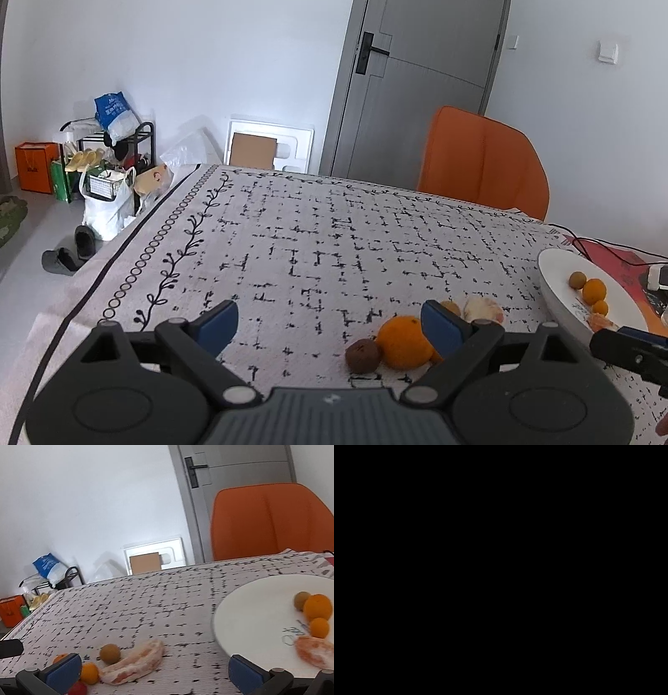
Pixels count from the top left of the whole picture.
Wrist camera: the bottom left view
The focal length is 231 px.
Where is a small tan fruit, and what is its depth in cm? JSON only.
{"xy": [110, 653], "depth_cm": 27.9}
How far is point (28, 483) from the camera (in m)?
1.648
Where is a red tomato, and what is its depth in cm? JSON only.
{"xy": [78, 691], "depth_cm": 23.1}
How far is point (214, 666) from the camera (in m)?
0.235
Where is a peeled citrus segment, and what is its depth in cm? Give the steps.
Pixel: (135, 665)
Edges: (102, 682), (164, 648)
Size in pixels = sqrt((164 - 102)**2 + (682 - 648)**2) = 71 px
Real size ~ 8.3 cm
Depth = focal length * real size / size in pixels = 231 * 8.3 / 71 = 27.0 cm
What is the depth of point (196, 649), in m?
0.268
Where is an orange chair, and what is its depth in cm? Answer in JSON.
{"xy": [275, 521], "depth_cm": 67.0}
